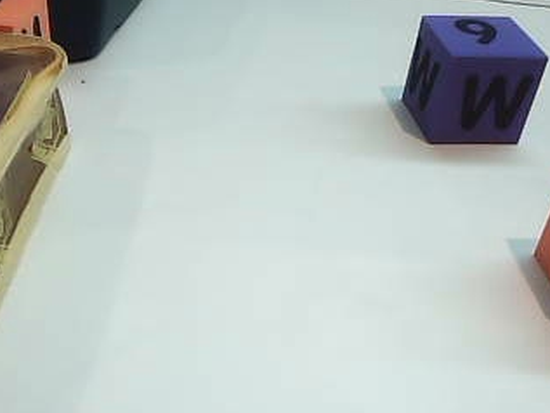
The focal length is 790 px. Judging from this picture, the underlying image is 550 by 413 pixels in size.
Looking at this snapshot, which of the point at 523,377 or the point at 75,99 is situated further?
the point at 75,99

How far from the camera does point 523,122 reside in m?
0.421

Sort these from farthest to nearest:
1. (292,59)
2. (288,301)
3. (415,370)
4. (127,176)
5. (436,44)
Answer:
(292,59)
(436,44)
(127,176)
(288,301)
(415,370)

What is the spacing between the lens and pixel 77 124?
0.398 m

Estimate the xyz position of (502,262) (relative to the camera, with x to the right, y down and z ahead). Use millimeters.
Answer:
(98, 24, 341)

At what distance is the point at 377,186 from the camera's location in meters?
0.380

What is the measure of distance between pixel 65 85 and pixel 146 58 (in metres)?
0.058

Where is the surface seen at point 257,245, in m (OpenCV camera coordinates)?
(-0.007, 0.017, 0.333)

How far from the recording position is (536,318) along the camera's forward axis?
0.313 meters

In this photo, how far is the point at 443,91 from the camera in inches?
15.83

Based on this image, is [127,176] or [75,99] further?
[75,99]

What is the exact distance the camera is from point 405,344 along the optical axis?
0.293 metres

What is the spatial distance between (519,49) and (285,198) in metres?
0.144

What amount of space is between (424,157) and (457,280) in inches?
3.82

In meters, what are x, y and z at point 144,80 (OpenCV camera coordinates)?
(-0.073, -0.070, 0.443)

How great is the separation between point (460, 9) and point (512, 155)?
20.1 cm

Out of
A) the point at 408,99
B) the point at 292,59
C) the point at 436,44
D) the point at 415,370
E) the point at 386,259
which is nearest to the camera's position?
the point at 415,370

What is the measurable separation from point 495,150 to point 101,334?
23.9 cm

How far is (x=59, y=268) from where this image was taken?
1.006 ft

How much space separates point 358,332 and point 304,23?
0.291 metres

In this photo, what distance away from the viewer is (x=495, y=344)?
29.8 cm

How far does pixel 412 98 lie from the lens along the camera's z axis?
1.456 ft

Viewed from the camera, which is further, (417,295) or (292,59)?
(292,59)
